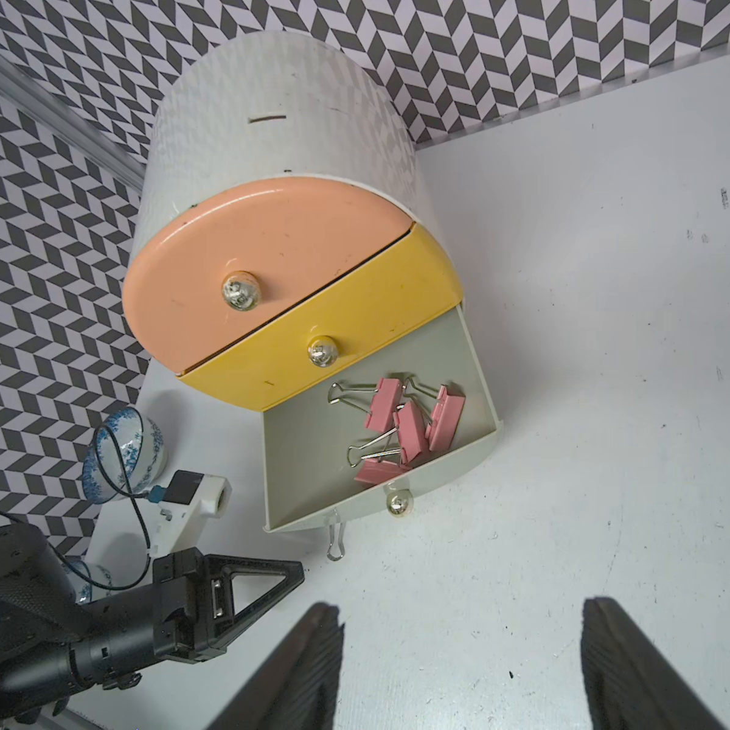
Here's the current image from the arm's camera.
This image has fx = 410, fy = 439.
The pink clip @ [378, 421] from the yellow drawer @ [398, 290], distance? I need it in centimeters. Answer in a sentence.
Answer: Going straight from the pink clip @ [378, 421] to the yellow drawer @ [398, 290] covers 13.2 cm.
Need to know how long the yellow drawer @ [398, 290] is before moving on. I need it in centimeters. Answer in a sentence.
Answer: The actual length of the yellow drawer @ [398, 290] is close to 22.4 cm.
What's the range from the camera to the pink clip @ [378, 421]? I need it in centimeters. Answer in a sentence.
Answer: The pink clip @ [378, 421] appears at a camera distance of 38.5 cm.
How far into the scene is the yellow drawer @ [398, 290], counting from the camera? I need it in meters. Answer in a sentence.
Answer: The z-distance from the camera to the yellow drawer @ [398, 290] is 0.301 m.
